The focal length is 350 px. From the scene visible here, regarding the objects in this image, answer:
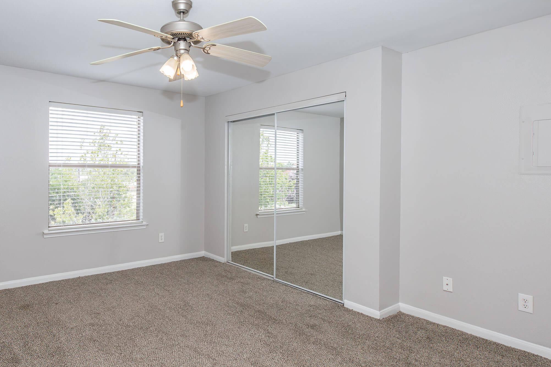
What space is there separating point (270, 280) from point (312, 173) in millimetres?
1363

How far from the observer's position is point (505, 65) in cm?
273

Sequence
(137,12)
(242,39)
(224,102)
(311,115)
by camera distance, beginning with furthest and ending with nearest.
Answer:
(224,102), (311,115), (242,39), (137,12)

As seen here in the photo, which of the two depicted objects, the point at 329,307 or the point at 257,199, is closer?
the point at 329,307

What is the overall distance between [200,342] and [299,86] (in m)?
2.65

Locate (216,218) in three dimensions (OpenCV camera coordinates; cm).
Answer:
(-83, 49, 495)

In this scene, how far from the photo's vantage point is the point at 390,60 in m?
3.20

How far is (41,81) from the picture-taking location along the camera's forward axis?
3.78 metres

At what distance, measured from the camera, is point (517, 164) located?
2.67m

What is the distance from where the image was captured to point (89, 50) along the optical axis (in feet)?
10.1

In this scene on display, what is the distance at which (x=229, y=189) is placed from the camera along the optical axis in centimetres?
480

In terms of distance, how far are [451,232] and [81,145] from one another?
4.00 m

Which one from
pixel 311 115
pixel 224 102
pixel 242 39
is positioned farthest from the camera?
pixel 224 102

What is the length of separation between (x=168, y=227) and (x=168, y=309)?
5.84ft

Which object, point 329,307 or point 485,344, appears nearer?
point 485,344

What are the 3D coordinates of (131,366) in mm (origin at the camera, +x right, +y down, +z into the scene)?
(-928, 1185, 2195)

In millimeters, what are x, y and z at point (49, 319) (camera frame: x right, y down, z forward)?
(-1917, 1156, 2857)

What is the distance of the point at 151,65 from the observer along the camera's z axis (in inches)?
140

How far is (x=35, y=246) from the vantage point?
3.75 metres

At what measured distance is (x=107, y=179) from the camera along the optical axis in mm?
4292

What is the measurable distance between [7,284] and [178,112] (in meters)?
2.86

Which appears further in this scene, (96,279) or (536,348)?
(96,279)

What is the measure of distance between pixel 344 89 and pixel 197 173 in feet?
8.50
